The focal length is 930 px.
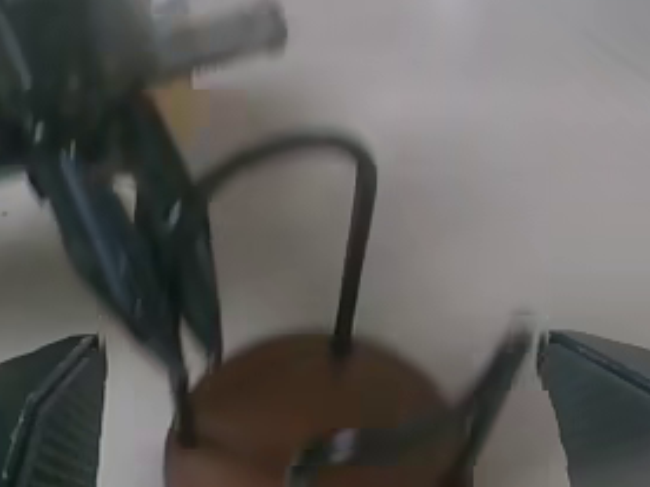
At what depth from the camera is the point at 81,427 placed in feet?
0.285

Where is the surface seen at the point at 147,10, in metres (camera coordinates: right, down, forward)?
(-0.047, -0.061, 0.243)

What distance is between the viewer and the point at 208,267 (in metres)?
0.249

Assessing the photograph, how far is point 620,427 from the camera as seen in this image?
0.284 feet

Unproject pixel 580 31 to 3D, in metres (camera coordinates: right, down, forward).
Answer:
(0.119, -0.099, 0.452)

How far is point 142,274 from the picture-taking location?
9.43 inches

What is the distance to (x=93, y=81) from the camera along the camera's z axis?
0.776 ft

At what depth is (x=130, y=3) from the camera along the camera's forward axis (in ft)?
0.772

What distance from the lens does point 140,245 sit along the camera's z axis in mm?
242

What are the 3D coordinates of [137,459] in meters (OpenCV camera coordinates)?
(-0.065, 0.075, 0.315)

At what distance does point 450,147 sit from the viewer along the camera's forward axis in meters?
0.402

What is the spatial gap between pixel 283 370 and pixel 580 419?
9.22 inches

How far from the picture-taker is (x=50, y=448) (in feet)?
0.250
